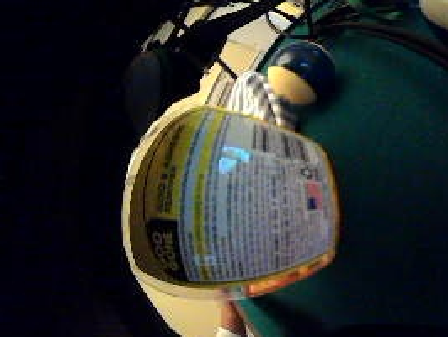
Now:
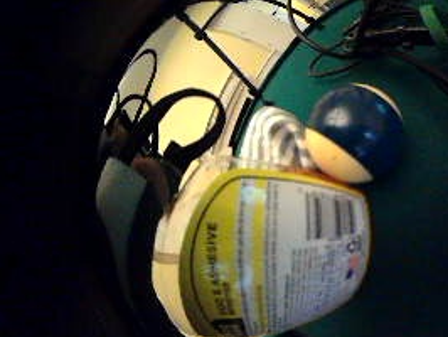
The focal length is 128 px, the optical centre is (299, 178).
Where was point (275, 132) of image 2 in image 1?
[250, 81]
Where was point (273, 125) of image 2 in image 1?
[249, 77]
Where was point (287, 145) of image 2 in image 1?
[260, 88]
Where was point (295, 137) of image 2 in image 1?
[266, 83]
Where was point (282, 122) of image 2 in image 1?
[257, 76]
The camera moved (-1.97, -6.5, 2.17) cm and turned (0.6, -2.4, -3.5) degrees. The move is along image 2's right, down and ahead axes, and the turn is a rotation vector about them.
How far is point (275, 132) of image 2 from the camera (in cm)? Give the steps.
In image 1: (250, 81)
Lens distortion: too large to triangulate
Estimated depth ≈ 8.2 cm
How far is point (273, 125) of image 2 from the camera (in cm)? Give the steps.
In image 1: (249, 77)
Lens distortion: too large to triangulate
Estimated depth ≈ 8.2 cm
